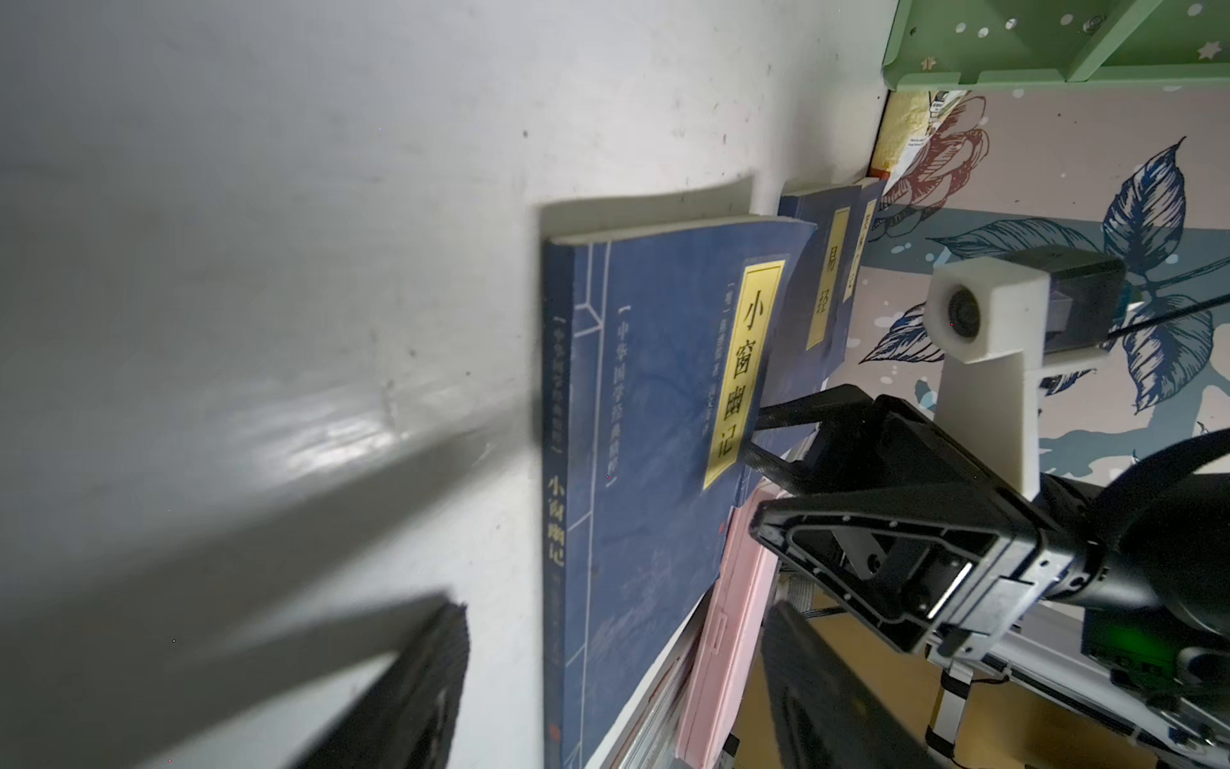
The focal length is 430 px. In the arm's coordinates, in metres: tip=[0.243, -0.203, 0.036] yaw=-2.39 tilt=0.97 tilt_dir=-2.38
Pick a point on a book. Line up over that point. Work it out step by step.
Book: at (660, 300)
Spot straight below the gripper: (513, 561)
Error right in the image ≈ 0.045 m
Error up in the image ≈ 0.054 m
Image right, in the arm's axes = (cos(yaw), sin(yaw)) = (cos(-2.39), sin(-2.39)) = (-0.731, -0.683)
Image up, in the arm's axes = (-sin(yaw), cos(yaw)) = (0.683, -0.731)
Move = error right × image right + error up × image up = 0.045 × (-0.731, -0.683) + 0.054 × (0.683, -0.731) = (0.004, -0.070) m
Goal = tip + move = (0.243, -0.203) + (0.004, -0.070) = (0.247, -0.273) m
Distance to move = √(0.004² + (-0.070)²) = 0.070 m
Lined up to begin with (within 0.02 m)? 0.070 ≥ 0.02, so no
